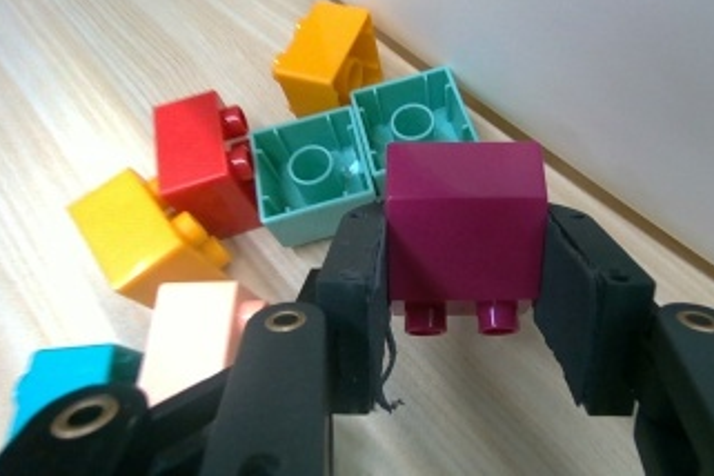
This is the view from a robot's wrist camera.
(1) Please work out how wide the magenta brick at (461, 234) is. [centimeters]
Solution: 2.7 centimeters.
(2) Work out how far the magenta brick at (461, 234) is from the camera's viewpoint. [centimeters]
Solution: 8.2 centimeters.
